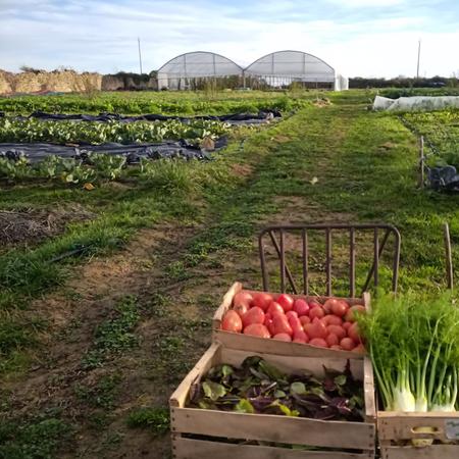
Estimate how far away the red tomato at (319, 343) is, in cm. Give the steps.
Edges: (309, 341), (328, 345)
Real size ≈ 10.2 cm
Size in the image = √((328 − 309)² + (345 − 341)²) = 19 px
Focal length ≈ 530 px
Depth = focal length × real size / size in the image = 530 × 10.2 / 19 = 284.5 cm
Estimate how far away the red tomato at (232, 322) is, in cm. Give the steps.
Edges: (231, 309), (231, 332)
Real size ≈ 12.4 cm
Size in the image = 332 − 309 = 23 px
Depth = focal length × real size / size in the image = 530 × 12.4 / 23 = 285.7 cm
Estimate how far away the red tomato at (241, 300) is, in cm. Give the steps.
Edges: (233, 299), (253, 299)
Real size ≈ 12.2 cm
Size in the image = 253 − 233 = 20 px
Depth = focal length × real size / size in the image = 530 × 12.2 / 20 = 323.3 cm
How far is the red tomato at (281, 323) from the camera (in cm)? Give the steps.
Edges: (269, 328), (291, 328)
Real size ≈ 12.1 cm
Size in the image = 291 − 269 = 22 px
Depth = focal length × real size / size in the image = 530 × 12.1 / 22 = 291.5 cm
